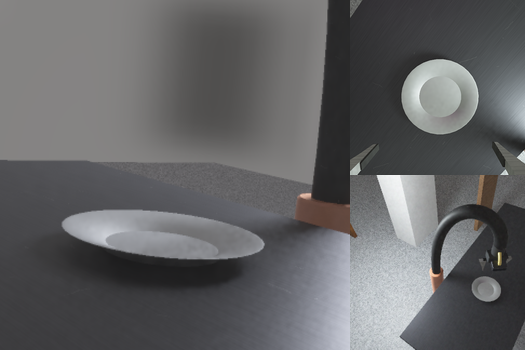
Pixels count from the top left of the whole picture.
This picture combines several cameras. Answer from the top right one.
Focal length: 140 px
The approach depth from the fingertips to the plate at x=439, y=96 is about 22 centimeters.
